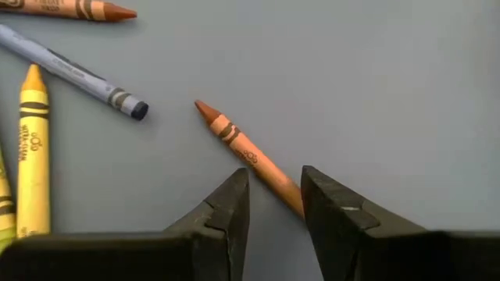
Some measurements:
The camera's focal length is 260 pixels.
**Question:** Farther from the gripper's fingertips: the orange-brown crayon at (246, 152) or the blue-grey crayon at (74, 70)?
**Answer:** The blue-grey crayon.

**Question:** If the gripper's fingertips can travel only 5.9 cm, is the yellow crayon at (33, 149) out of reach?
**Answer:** Yes.

